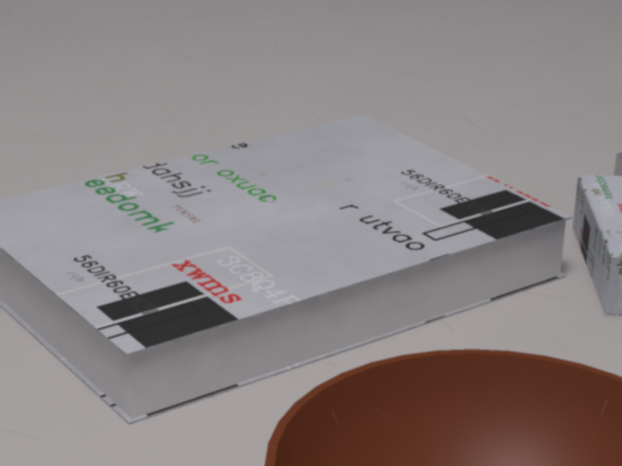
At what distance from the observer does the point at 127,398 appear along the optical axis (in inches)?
20.68

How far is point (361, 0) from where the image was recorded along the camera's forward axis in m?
1.03

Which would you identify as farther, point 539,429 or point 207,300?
point 207,300

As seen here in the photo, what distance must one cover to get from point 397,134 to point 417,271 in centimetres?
14.0

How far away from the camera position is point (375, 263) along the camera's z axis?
1.908ft

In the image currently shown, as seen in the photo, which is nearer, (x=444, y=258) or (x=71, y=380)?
(x=71, y=380)

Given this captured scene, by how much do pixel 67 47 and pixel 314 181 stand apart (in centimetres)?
31.6

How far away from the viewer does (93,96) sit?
836 mm

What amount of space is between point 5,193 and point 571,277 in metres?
0.27

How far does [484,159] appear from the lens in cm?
76.1

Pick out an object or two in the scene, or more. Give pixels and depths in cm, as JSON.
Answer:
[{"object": "book", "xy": [261, 259], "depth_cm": 58.3}]

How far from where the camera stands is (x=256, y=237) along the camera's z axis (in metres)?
0.60

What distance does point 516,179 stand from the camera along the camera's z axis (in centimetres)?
73.9

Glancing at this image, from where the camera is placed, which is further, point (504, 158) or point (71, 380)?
point (504, 158)

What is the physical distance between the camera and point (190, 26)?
3.153ft

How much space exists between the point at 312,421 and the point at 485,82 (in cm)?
44.3

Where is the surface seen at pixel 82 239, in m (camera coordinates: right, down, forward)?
(-0.093, 0.003, 0.596)

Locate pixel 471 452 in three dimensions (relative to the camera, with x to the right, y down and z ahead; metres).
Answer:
(0.054, 0.074, 0.493)
